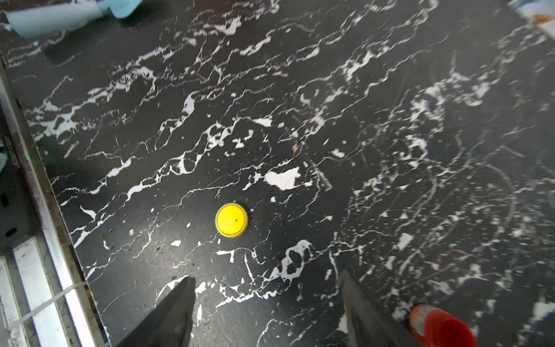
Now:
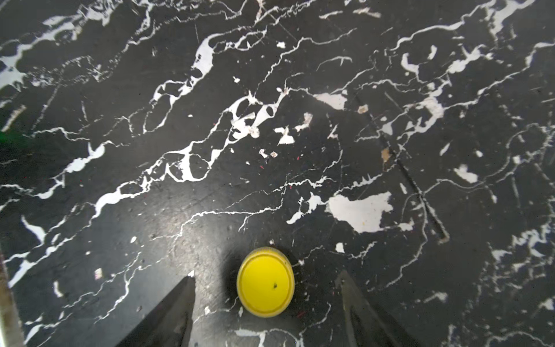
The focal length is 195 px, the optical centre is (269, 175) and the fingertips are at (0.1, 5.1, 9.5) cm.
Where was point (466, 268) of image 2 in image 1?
[341, 201]
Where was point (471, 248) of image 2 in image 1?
[343, 191]
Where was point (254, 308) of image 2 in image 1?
[225, 233]
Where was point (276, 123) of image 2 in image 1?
[233, 137]
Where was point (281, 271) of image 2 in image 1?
[239, 212]
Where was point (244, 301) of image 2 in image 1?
[219, 230]
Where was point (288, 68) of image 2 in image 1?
[238, 107]
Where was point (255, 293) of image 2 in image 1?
[225, 225]
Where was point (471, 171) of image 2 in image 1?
[341, 151]
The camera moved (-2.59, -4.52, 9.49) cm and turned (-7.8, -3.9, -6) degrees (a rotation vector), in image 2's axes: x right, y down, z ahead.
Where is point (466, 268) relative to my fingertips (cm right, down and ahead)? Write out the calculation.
Match in image 1: (341, 201)
Lens distortion: small
With the camera's turn undone = (341, 201) rotated by (7.8, 3.9, 6) degrees = (354, 183)
Disparity in x = 354 - 466 = -112 px
Pixels from centre = 354 - 269 = 85 px
Depth = (focal length * move right - pixels from centre * move ahead) / disparity = (195 * (-2.59) - 85 * 9.49) / (-112) = (-505.05 - 806.65) / (-112) = -1311.7 / (-112) = 11.7 cm
Right of the camera ~ 11.9 cm
Down from the camera ~ 5.2 cm
From the fingertips = (right, down, depth) - fingertips = (11.9, 5.2, 11.7) - (0.1, 5.1, 9.5) = (11.8, 0.1, 2.2) cm
Between the fingers? no
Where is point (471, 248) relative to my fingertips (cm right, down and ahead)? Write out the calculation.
Match in image 1: (343, 191)
Lens distortion: small
With the camera's turn undone = (343, 191) rotated by (7.8, 3.9, 6) degrees = (357, 173)
Disparity in x = 357 - 471 = -114 px
Pixels from centre = 357 - 269 = 88 px
Depth = (focal length * move right - pixels from centre * move ahead) / disparity = (195 * (-2.59) - 88 * 9.49) / (-114) = (-505.05 - 835.12) / (-114) = -1340.17 / (-114) = 11.8 cm
Right of the camera ~ 12.3 cm
Down from the camera ~ 4.1 cm
From the fingertips = (right, down, depth) - fingertips = (12.3, 4.1, 11.8) - (0.1, 5.1, 9.5) = (12.2, -1.0, 2.3) cm
Between the fingers? no
